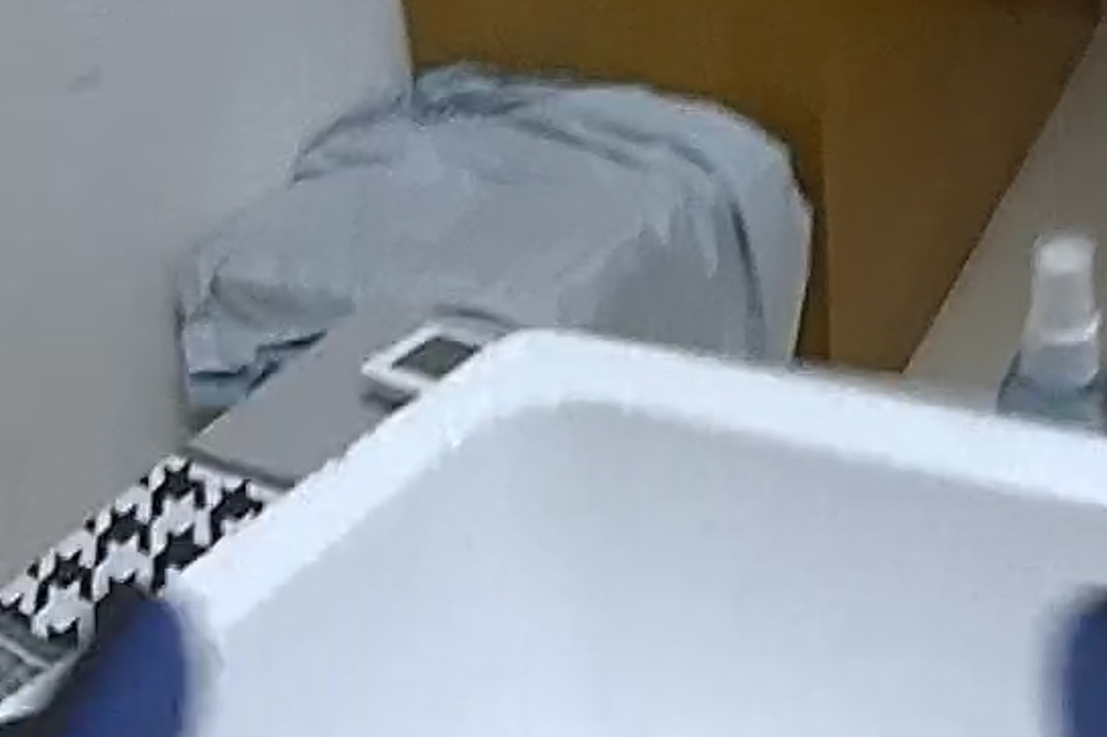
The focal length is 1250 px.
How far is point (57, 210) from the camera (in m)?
1.214
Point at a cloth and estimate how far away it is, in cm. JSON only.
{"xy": [535, 204], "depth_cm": 134.4}
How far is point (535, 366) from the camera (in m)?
0.239
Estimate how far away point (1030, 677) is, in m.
0.195
